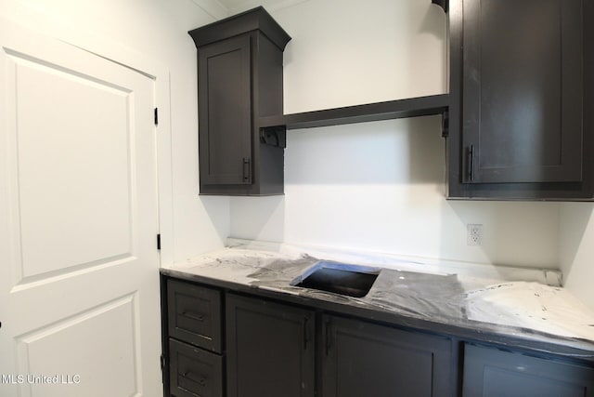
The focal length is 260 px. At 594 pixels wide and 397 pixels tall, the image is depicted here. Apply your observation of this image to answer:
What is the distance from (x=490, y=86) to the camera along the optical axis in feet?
3.57

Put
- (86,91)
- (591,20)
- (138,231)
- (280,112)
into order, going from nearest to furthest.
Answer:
(591,20) < (86,91) < (138,231) < (280,112)

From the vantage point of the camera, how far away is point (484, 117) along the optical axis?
1.10 meters

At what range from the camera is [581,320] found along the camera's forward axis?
3.03 feet

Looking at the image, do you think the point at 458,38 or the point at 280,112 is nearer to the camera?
the point at 458,38

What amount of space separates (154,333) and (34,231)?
86 cm

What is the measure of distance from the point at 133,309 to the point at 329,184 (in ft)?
4.57

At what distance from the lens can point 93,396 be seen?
1259 mm

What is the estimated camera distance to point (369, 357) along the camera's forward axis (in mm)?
1074

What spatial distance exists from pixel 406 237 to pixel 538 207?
2.13 feet

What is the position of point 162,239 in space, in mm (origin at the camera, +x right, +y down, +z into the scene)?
(-828, 252, 1601)

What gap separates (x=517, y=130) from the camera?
1057mm

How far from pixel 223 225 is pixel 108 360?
3.49ft

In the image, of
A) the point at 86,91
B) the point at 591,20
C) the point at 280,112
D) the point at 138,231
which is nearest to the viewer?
the point at 591,20

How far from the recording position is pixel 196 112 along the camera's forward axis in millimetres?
1821

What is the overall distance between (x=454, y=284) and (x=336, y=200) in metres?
0.82

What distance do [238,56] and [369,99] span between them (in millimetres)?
880

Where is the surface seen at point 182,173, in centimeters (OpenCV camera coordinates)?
(-76, -17, 173)

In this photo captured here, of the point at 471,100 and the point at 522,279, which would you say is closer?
the point at 471,100

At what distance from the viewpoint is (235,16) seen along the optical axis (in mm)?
1587

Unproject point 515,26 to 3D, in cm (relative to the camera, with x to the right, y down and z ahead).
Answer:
(89, -70, 106)

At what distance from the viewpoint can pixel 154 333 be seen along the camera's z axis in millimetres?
1555

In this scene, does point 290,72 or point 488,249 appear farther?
point 290,72
